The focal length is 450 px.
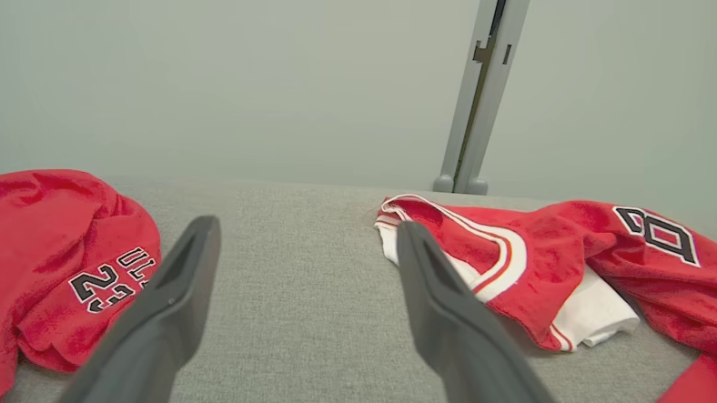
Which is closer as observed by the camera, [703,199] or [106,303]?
[106,303]

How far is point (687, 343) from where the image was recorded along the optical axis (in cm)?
32.6

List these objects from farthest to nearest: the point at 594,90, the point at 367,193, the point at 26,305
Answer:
1. the point at 594,90
2. the point at 367,193
3. the point at 26,305

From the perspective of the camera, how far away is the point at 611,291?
34.4 centimetres

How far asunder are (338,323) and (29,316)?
0.629ft

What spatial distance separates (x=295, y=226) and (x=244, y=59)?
0.480 metres

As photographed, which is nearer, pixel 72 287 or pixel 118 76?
pixel 72 287

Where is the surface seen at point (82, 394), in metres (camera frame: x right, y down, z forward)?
(-0.039, 0.027, 0.056)

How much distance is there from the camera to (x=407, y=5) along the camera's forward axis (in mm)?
776

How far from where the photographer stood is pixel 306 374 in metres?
0.262

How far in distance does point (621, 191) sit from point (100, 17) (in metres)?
1.049

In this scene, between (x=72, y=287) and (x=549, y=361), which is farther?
(x=549, y=361)

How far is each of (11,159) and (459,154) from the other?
882mm

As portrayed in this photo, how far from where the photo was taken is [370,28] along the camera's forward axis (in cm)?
78.3

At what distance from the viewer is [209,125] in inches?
31.94

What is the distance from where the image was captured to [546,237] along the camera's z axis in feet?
1.126

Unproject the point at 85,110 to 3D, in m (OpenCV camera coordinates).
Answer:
(-0.502, -0.171, 0.760)

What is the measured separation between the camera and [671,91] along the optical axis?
902 mm

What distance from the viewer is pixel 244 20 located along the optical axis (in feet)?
2.439

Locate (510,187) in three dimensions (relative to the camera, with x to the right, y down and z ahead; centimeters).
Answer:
(30.4, -2.7, 95.3)

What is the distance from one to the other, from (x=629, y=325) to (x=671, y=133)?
771 millimetres

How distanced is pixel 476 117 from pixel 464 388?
0.858m

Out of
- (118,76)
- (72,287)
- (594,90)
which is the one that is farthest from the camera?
(594,90)
